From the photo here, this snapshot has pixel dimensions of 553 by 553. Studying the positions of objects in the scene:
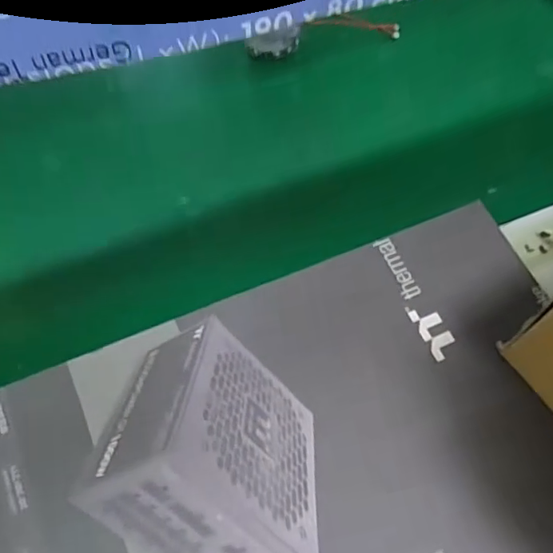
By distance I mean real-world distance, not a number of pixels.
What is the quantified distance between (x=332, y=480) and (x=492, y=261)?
6.90 inches

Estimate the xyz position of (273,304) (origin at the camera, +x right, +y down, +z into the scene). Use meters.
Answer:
(-0.002, 0.017, 0.317)

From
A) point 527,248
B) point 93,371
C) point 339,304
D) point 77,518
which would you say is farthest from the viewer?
point 527,248

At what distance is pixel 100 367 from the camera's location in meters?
0.29

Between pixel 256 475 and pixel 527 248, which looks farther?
pixel 527 248

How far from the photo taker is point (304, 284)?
1.057ft

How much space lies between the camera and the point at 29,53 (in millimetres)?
98

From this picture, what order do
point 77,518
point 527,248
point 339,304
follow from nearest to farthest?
point 77,518
point 339,304
point 527,248

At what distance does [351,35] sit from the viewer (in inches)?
18.89

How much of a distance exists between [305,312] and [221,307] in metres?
0.05

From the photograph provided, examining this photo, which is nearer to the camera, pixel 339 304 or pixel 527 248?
pixel 339 304

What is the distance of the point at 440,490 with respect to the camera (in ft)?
0.90

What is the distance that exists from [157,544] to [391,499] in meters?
0.12

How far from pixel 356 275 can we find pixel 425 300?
4.6 cm

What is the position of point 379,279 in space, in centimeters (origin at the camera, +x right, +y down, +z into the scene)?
(6.5, 0.2, 33.0)

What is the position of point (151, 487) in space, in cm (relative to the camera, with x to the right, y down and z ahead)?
(-6.5, 10.9, 27.0)

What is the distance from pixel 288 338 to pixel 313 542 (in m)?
0.11

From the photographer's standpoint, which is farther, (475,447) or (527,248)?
(527,248)

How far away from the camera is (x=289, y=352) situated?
30.8 centimetres

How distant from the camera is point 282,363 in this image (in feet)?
1.00

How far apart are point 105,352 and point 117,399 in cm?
2.7

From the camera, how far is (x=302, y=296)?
1.047 ft

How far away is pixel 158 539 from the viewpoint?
10.23 inches
